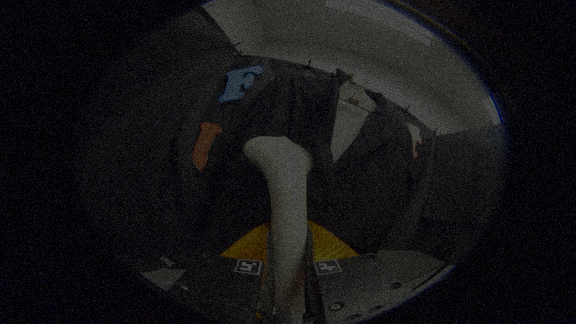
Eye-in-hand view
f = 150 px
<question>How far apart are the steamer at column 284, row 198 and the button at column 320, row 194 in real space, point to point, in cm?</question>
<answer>11.4cm</answer>
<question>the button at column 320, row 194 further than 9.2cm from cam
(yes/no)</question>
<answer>Yes</answer>
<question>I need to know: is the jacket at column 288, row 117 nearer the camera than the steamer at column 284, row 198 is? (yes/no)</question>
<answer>No</answer>
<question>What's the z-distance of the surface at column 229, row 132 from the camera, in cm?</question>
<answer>24.8cm</answer>
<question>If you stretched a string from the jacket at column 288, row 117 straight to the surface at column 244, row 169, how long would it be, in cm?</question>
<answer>13.1cm</answer>
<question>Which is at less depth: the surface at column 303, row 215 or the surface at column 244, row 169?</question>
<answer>The surface at column 303, row 215</answer>
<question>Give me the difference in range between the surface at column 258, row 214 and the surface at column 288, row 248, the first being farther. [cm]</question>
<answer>11.1cm</answer>
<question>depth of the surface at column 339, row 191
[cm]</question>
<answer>23.1cm</answer>
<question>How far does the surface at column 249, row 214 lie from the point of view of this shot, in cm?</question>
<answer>21.0cm</answer>
